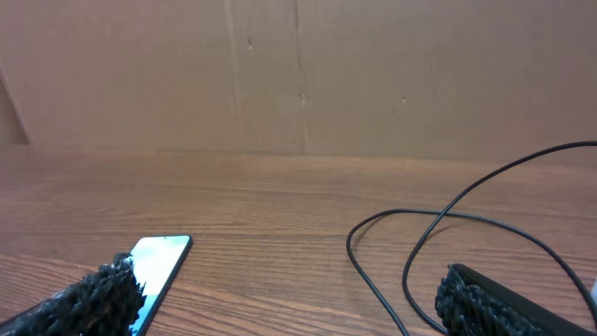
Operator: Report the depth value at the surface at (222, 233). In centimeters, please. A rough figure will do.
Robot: Maybe 43 centimeters.
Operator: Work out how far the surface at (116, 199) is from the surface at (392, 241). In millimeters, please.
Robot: 467 millimeters or so.
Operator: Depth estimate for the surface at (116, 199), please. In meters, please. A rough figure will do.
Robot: I'd estimate 0.54 meters.
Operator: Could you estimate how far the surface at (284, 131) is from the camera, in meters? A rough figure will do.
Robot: Depth: 0.65 meters.
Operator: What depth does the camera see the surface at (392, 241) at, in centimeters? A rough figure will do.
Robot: Close to 39 centimeters.
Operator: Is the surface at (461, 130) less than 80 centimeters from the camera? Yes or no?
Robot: Yes.
